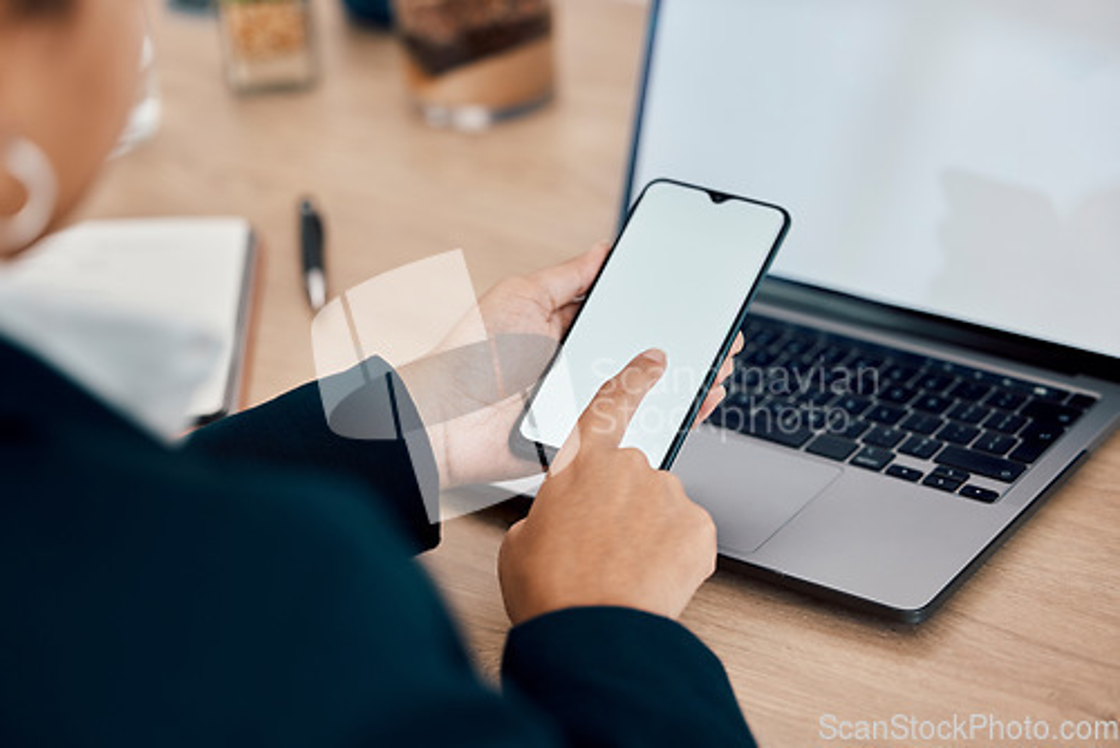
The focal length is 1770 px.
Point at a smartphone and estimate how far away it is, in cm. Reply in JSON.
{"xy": [661, 310], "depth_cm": 96.1}
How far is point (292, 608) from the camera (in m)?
0.647
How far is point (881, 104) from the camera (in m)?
1.064
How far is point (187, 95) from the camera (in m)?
1.464
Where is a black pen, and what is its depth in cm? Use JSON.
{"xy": [312, 254], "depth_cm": 117.8}
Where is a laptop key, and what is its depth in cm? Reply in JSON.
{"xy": [980, 464], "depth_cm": 95.0}
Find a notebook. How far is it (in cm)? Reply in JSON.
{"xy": [166, 283], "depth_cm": 114.1}
